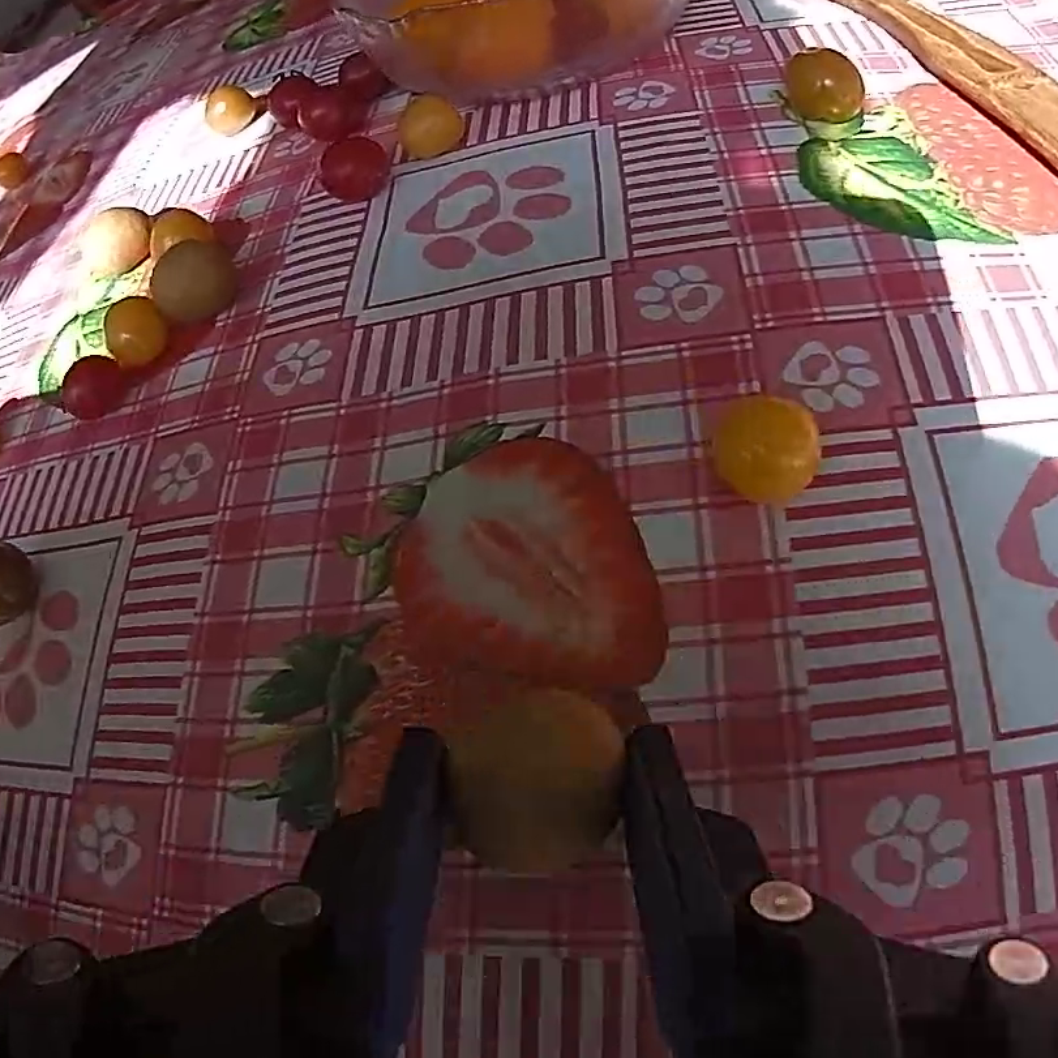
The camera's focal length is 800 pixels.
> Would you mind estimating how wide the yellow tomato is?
Around 21 mm.
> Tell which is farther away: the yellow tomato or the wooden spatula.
The wooden spatula.
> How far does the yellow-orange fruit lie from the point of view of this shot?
Around 105 mm.
